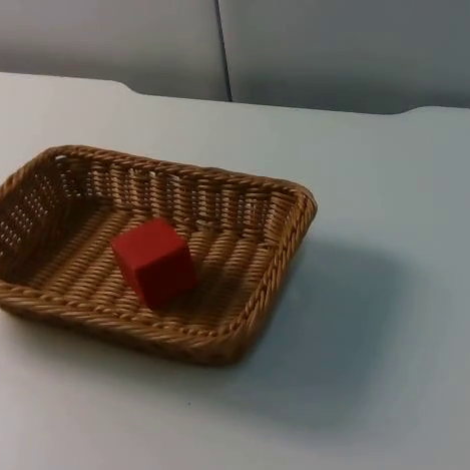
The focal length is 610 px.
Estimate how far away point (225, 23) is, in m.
0.824
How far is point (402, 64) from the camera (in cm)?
80.3
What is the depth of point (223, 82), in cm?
88.8
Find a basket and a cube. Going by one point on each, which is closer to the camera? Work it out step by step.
Basket: at (54, 217), depth ≈ 61.8 cm
Cube: at (151, 255), depth ≈ 51.1 cm
Compare the depths: 51.1 < 61.8
Closer: cube
